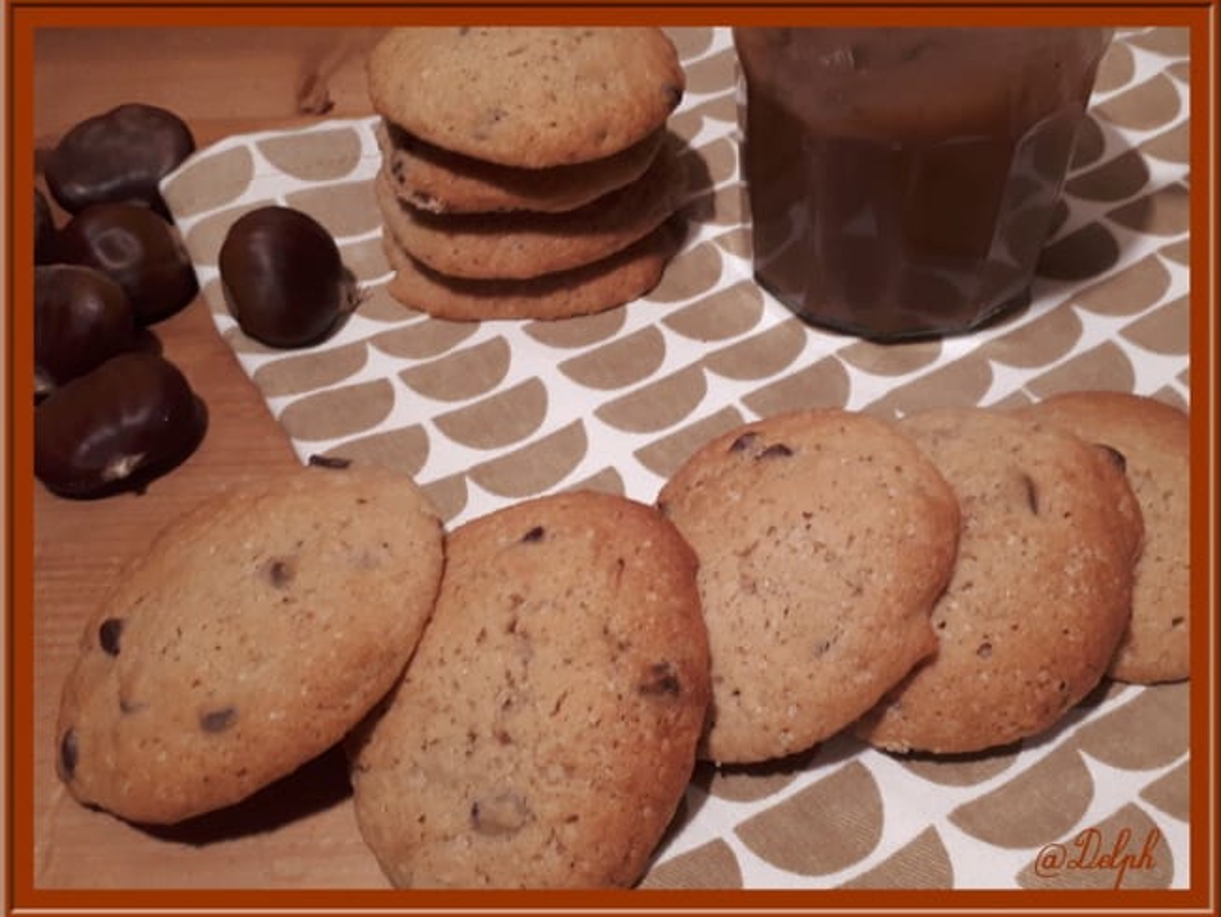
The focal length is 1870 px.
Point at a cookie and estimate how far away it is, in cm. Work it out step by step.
Location: (541, 703)
Opposite edges: (448, 884), (643, 508)
Size in pixels = √((643 − 448)² + (884 − 508)²) = 424 px
Actual size ≈ 7.4 cm
Depth = focal length × actual size ÷ size in pixels = 1870 × 7.4 ÷ 424 = 32.6 cm
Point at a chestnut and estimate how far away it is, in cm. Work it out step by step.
Location: (117, 427)
Opposite edges: (34, 466), (192, 391)
Size in pixels = √((192 − 34)² + (466 − 391)²) = 175 px
Actual size ≈ 3.7 cm
Depth = focal length × actual size ÷ size in pixels = 1870 × 3.7 ÷ 175 = 39.5 cm
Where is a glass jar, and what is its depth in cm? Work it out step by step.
Location: (908, 168)
Opposite edges: (754, 239), (1107, 44)
Size in pixels = √((1107 − 754)² + (239 − 44)²) = 403 px
Actual size ≈ 8.4 cm
Depth = focal length × actual size ÷ size in pixels = 1870 × 8.4 ÷ 403 = 39.0 cm
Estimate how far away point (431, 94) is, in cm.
39.2
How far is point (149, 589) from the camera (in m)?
0.345
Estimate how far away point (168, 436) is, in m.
0.396
